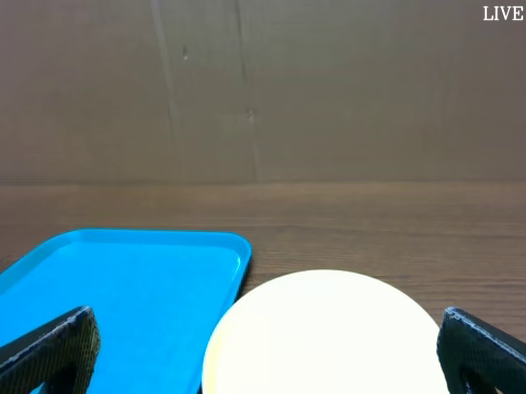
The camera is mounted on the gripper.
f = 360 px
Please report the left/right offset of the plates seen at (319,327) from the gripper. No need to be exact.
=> right 5 centimetres
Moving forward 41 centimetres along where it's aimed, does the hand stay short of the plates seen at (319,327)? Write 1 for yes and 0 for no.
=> 0
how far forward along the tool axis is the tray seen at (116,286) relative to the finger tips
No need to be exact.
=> 26 centimetres
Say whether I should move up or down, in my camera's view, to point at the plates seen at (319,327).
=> down
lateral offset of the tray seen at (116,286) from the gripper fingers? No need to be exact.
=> left 18 centimetres
